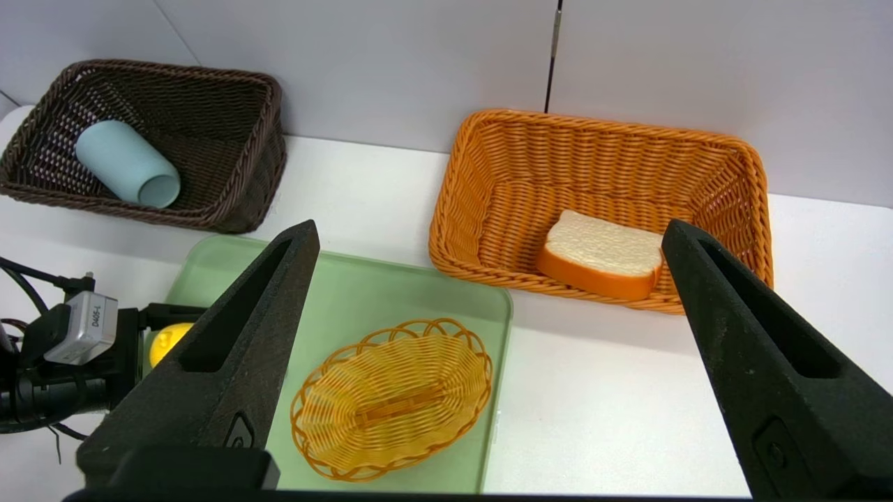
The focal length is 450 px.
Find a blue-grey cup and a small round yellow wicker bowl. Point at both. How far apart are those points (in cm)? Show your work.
Blue-grey cup: at (113, 150), depth ≈ 51.6 cm
Small round yellow wicker bowl: at (392, 398), depth ≈ 42.6 cm
Gap across the image ≈ 41.9 cm
Depth gap = 51.6 − 42.6 = 9.0 cm
Distance = √(gap across the image² + depth gap²) = √(41.9² + 9.0²) = 42.9 cm
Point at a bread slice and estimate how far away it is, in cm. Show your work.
Location: (600, 255)
Edge pixels: (546, 242), (659, 272)
Size in the image = √((659 − 546)² + (272 − 242)²) = 117 px
Real size ≈ 9.6 cm
Distance from the camera = focal length × real size / size in the image = 450 × 9.6 / 117 = 36.9 cm
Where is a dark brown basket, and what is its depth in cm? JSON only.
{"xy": [203, 110], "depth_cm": 57.1}
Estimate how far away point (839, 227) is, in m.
0.488
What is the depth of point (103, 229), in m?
0.574
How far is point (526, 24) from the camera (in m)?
0.390
